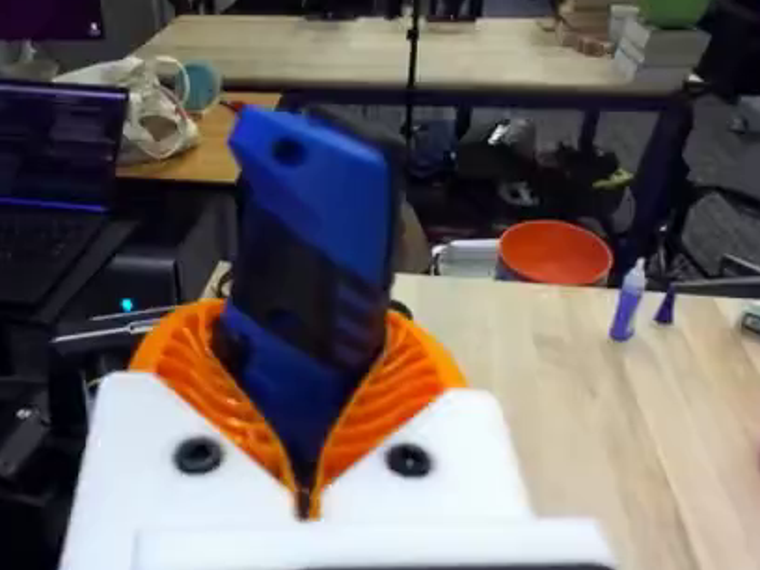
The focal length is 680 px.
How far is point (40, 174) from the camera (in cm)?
97.9
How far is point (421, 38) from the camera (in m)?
2.574
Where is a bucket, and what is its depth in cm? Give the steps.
Position in the image: (554, 254)
Opposite edges: (500, 248), (611, 256)
Apparent size = √((611 - 500)² + (256 - 248)²) = 111 px
Physical size ≈ 15.1 cm
Depth = focal length · physical size / apparent size = 680 · 15.1 / 111 = 92.5 cm
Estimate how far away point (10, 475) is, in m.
0.359
